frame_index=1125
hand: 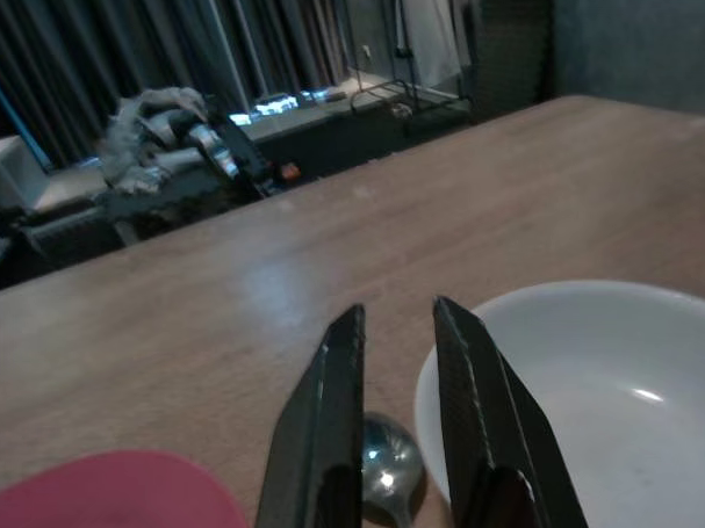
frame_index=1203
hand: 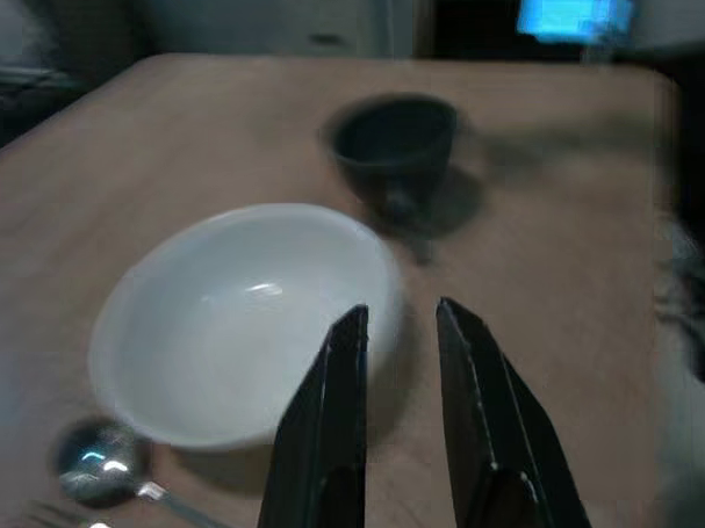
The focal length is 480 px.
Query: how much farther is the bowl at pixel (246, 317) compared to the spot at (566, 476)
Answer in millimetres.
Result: 232
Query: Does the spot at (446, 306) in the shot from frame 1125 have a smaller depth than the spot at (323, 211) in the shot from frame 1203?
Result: Yes
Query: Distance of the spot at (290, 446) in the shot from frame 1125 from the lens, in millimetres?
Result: 71
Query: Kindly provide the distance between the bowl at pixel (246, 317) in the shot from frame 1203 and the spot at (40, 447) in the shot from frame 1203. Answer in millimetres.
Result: 126
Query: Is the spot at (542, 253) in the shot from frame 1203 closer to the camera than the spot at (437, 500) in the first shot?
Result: No
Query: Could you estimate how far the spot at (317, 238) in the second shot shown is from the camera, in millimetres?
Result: 304
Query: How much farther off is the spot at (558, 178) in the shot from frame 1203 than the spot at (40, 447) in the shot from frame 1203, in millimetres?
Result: 128
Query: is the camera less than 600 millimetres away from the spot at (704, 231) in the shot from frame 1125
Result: Yes
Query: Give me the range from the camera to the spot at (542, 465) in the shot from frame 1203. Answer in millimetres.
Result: 65
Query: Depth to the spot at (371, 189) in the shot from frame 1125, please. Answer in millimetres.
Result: 586
